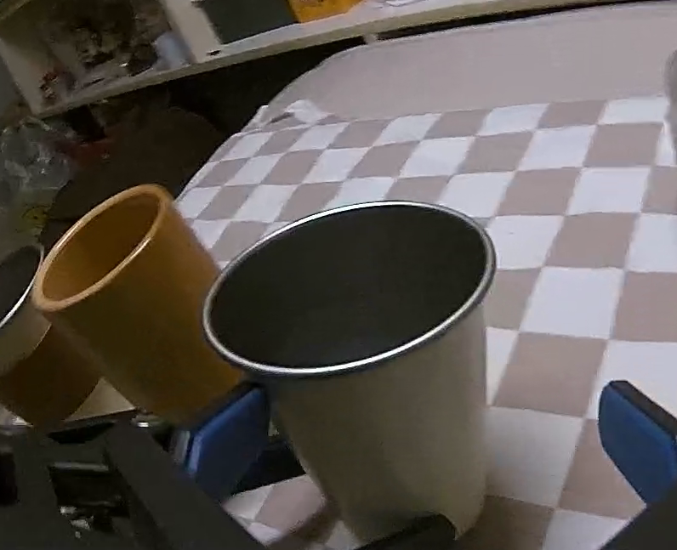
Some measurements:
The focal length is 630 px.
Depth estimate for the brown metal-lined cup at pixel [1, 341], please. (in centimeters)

27.4 centimeters

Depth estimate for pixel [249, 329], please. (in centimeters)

17.4 centimeters

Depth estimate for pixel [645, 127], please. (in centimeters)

32.5 centimeters

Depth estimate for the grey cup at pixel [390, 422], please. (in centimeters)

14.0 centimeters

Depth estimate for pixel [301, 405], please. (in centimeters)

13.9 centimeters

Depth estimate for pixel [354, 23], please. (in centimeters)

79.4 centimeters

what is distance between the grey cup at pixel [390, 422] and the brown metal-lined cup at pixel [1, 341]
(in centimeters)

22.0 centimeters

